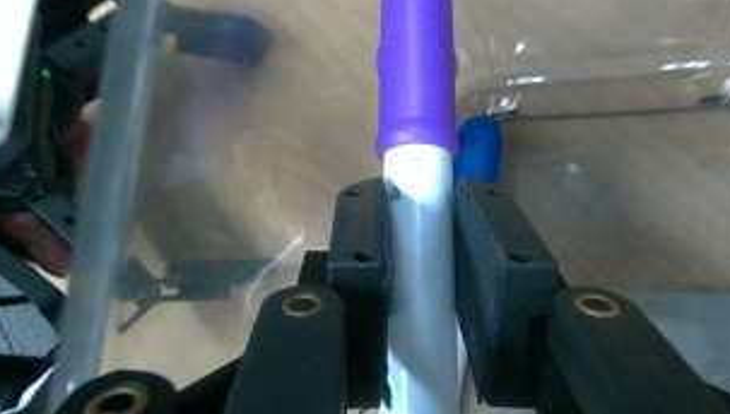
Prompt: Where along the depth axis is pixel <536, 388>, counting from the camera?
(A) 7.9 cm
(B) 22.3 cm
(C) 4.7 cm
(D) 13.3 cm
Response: A

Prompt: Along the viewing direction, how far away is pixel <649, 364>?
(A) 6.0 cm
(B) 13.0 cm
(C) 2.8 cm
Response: A

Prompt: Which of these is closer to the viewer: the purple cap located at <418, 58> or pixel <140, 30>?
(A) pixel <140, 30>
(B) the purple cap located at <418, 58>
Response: A

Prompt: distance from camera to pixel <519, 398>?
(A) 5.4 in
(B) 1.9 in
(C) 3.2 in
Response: C

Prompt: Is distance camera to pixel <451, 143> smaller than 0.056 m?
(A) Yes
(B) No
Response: B

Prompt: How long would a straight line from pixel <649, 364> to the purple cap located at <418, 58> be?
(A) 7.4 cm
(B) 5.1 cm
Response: A

